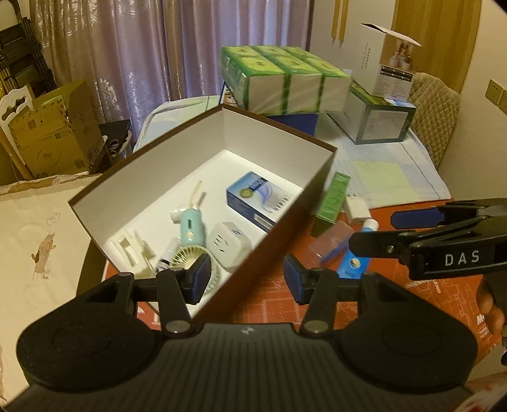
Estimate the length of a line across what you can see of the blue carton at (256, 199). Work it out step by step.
Physical span ≈ 7.5 cm
Edge pixels: (244, 217), (269, 181)
Span in the image = √((269 − 244)² + (217 − 181)²) = 44 px
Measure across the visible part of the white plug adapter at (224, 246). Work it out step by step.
Physical span ≈ 5.4 cm
Edge pixels: (215, 257), (241, 230)
Span in the image = √((241 − 215)² + (257 − 230)²) = 37 px
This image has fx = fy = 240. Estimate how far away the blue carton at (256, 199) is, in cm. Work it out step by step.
Distance = focal length × physical span ÷ span in the image = 240 × 7.5 ÷ 44 = 40.9 cm
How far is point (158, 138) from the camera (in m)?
0.357
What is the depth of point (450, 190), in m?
0.828
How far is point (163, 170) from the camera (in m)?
0.400
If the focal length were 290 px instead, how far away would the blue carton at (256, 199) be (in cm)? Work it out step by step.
Distance = focal length × physical span ÷ span in the image = 290 × 7.5 ÷ 44 = 49.4 cm
